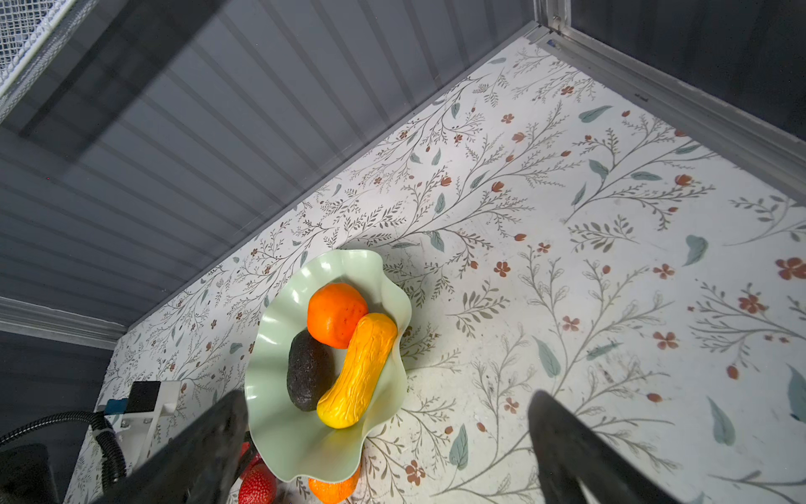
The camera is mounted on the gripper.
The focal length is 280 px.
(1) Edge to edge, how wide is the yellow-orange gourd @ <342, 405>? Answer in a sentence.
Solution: To fit around the yellow-orange gourd @ <342, 405>, the fingers should spread 3.8 cm.
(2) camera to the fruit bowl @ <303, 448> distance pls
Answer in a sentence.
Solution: The distance between the camera and the fruit bowl @ <303, 448> comes out to 28.5 cm.
